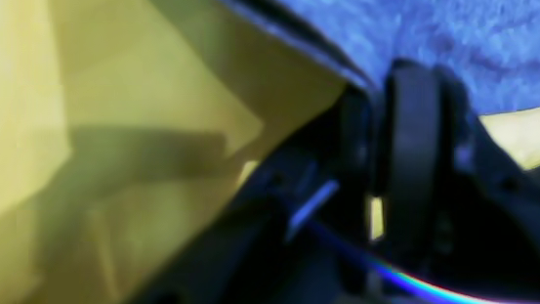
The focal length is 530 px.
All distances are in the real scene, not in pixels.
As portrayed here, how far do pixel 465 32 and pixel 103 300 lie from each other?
0.137 meters

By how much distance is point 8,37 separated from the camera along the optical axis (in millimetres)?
129

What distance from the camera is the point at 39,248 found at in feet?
0.463

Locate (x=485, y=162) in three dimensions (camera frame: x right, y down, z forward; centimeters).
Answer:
(3.5, 0.2, 8.2)

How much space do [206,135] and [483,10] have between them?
10.8 centimetres

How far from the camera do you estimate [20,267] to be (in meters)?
0.140

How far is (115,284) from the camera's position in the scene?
0.152 meters

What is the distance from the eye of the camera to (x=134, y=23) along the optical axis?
0.454 ft

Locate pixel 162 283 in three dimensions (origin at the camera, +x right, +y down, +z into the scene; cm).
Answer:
(-1.2, 1.6, 7.1)

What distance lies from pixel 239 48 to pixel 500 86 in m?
0.102

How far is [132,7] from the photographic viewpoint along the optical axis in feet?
0.448

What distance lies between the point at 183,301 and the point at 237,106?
0.309 feet

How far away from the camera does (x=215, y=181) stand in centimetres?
15.8

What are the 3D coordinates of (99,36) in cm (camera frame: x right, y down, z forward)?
(-3.8, -2.7, 13.6)

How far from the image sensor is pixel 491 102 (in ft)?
0.614

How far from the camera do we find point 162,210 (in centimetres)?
15.3

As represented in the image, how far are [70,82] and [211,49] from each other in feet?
0.111

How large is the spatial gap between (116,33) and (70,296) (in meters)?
0.065
